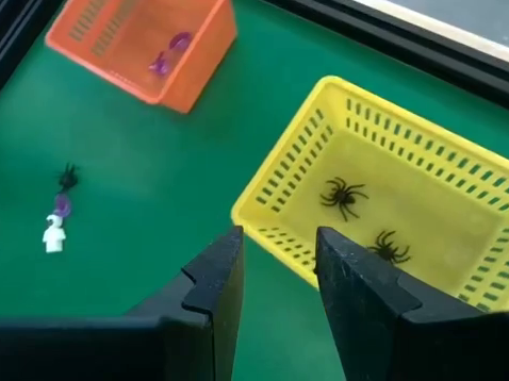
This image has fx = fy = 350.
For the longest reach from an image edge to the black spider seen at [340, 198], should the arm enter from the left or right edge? left
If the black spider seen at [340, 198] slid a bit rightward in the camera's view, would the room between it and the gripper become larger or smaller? larger
